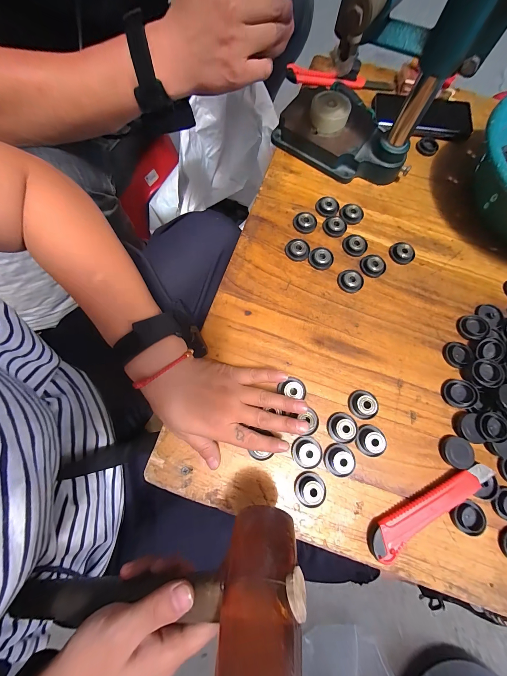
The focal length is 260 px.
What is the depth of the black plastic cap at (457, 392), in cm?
30.4
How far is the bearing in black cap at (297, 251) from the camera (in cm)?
34.9
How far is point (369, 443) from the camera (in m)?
0.280
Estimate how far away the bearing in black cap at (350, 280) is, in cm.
34.0
